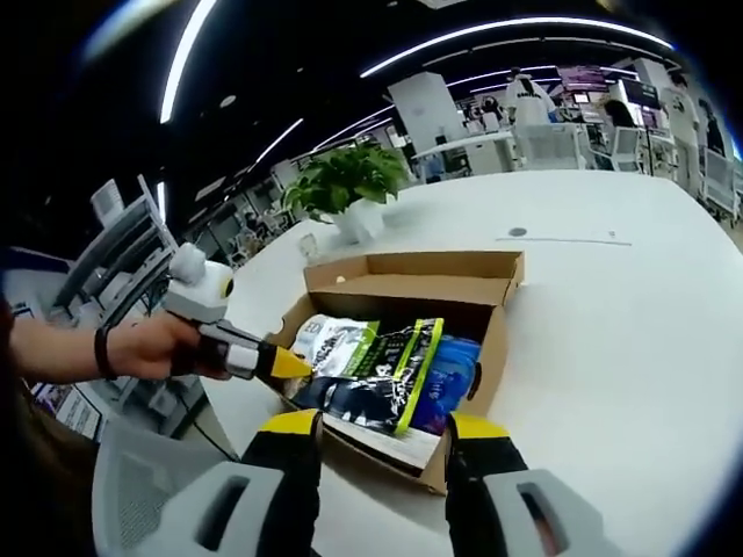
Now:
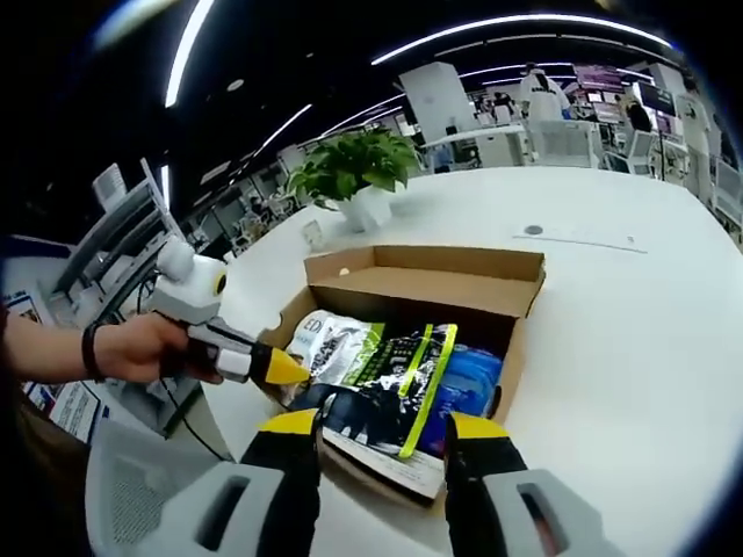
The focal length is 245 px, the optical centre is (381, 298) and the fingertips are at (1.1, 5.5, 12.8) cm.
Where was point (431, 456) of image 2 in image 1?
[423, 432]
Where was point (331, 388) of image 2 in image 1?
[332, 379]
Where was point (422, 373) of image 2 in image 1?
[413, 361]
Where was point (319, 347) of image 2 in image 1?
[320, 345]
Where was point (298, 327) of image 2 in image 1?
[300, 330]
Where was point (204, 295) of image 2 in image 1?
[215, 296]
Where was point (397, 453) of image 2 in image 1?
[392, 431]
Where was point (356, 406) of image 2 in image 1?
[355, 393]
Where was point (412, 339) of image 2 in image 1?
[404, 333]
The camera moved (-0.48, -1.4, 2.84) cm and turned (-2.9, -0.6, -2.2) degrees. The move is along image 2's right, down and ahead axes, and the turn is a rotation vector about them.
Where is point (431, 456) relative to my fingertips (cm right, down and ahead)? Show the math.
Same point in image 1: (423, 432)
Lens distortion: too large to triangulate
Estimated depth ≈ 13.7 cm
Right of the camera ≈ 3.3 cm
Down from the camera ≈ 10.6 cm
From the fingertips = (right, down, depth) − fingertips = (3.3, 10.6, 13.7) − (1.1, 5.5, 12.8) = (2.2, 5.1, 0.9) cm
Between the fingers? no
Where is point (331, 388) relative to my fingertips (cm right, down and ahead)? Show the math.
Same point in image 1: (332, 379)
Lens distortion: small
With the camera's turn undone = (332, 379) rotated by (2.9, 0.6, 2.2) degrees = (333, 363)
Parallax in y = 363 − 388 = -25 px
Pixels from centre = 363 − 298 = 65 px
Depth = (focal length × move down − pixels from centre × move ahead) ÷ parallax = (245 × (-1.4) − 65 × 2.84) ÷ (-25) = (-343 − 184.6) ÷ (-25) = -527.6 ÷ (-25) = 21.1 cm
Right of the camera ≈ -4.6 cm
Down from the camera ≈ 8.2 cm
From the fingertips = (right, down, depth) − fingertips = (-4.6, 8.2, 21.1) − (1.1, 5.5, 12.8) = (-5.7, 2.7, 8.3) cm
Between the fingers? no
